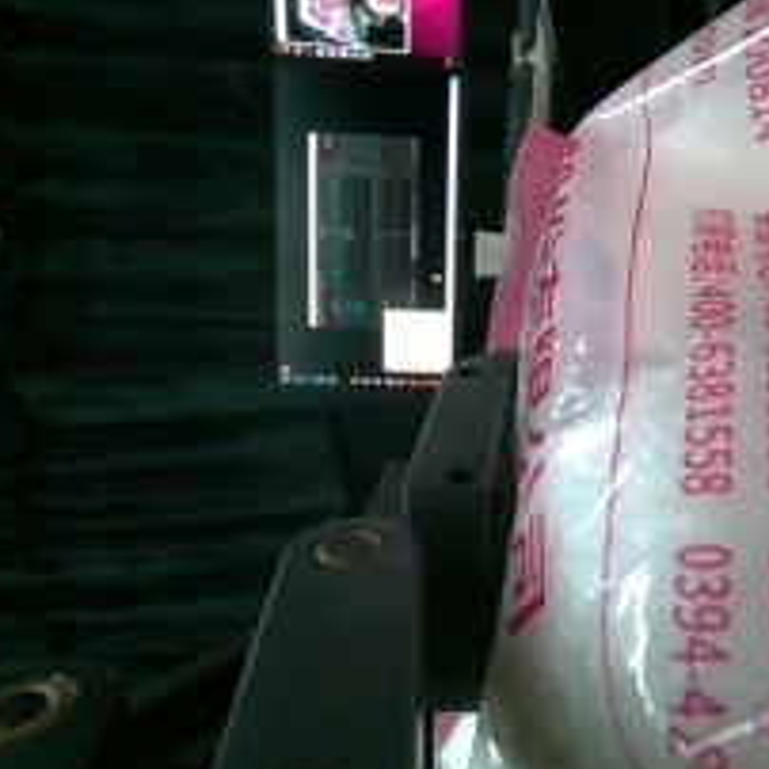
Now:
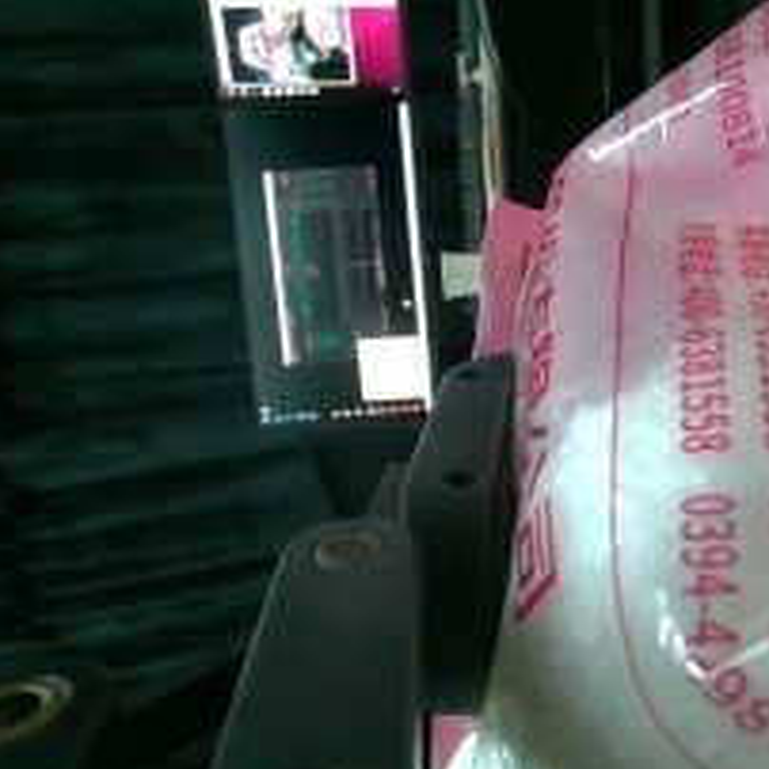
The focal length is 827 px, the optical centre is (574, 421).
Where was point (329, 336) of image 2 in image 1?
[356, 302]
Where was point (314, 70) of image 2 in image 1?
[369, 35]
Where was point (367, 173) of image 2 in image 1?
[411, 143]
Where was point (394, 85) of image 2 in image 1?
[447, 58]
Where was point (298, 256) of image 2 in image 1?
[334, 220]
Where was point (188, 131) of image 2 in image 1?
[239, 84]
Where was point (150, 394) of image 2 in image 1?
[174, 341]
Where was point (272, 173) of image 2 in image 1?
[317, 134]
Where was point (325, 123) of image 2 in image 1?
[375, 90]
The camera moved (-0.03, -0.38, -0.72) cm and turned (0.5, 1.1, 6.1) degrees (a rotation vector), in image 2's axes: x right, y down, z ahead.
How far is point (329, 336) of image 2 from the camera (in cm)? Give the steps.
Same point in image 1: (356, 302)
Lens distortion: small
Without the rotation = (356, 302) rotated by (-0.5, -1.1, -6.1) degrees = (328, 333)
Shift in y = 333 - 336 = -3 px, too small to triangulate
Depth ≈ 207.3 cm
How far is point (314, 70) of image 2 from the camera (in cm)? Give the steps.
Same point in image 1: (369, 35)
Lens distortion: small
Without the rotation = (369, 35) rotated by (-0.5, -1.1, -6.1) degrees = (313, 66)
Shift in y = 66 - 70 = -4 px, too small to triangulate
Depth ≈ 202.5 cm
